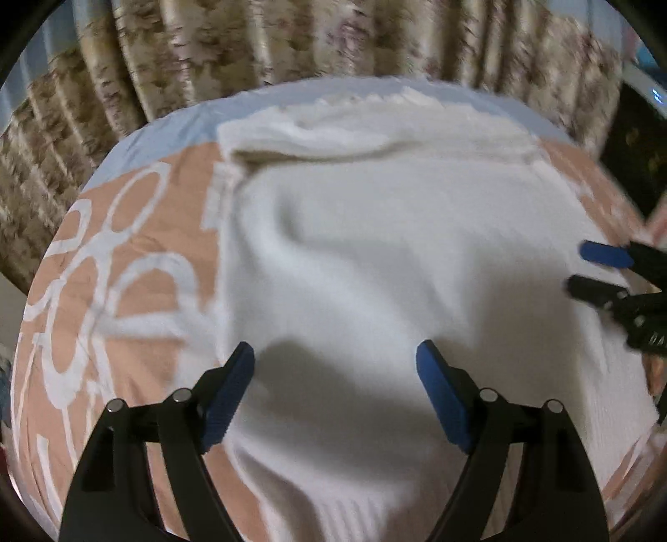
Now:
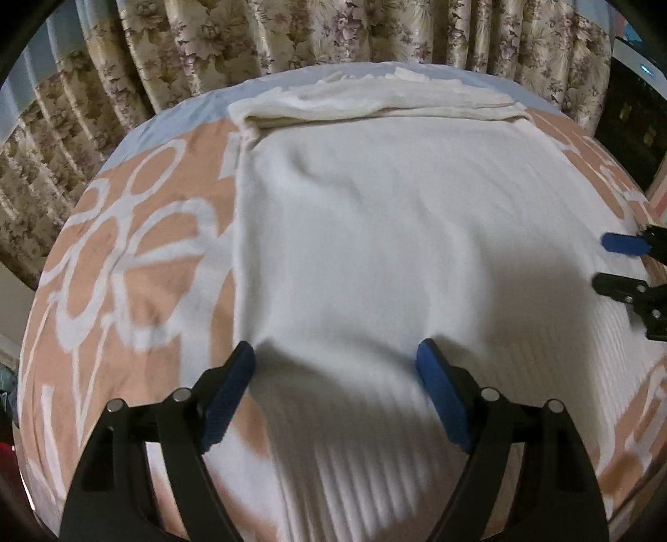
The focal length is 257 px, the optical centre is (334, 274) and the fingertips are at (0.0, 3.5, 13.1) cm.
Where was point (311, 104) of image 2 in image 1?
[308, 133]
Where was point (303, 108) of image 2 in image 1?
[299, 140]
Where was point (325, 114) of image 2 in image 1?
[324, 151]
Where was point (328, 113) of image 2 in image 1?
[328, 149]
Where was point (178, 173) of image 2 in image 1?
[159, 211]
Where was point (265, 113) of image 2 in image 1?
[255, 147]
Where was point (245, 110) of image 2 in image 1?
[234, 141]
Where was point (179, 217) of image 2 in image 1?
[158, 276]
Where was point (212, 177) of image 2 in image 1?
[194, 226]
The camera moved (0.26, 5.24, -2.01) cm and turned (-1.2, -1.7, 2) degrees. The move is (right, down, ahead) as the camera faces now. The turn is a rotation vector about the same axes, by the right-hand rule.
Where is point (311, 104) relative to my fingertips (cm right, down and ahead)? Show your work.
In image 1: (308, 133)
Lens distortion: too large to triangulate
Depth by eye ~ 25.4 cm
Right of the camera ~ -2.7 cm
Down from the camera ~ -20.1 cm
From the fingertips = (right, down, depth) - fingertips = (-2.7, -20.1, 25.4) - (0.0, 3.5, 13.1) = (-2.7, -23.6, 12.3) cm
If I closed now, would that point be between the fingertips? no
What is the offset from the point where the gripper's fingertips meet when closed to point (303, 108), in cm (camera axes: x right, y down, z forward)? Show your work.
In image 1: (299, 140)
Lens distortion: too large to triangulate
Depth by eye ~ 25.7 cm
Right of the camera ~ -3.7 cm
Down from the camera ~ -19.7 cm
From the fingertips = (right, down, depth) - fingertips = (-3.7, -19.7, 25.7) - (0.0, 3.5, 13.1) = (-3.7, -23.2, 12.6) cm
If I closed now, would that point be between the fingertips? no
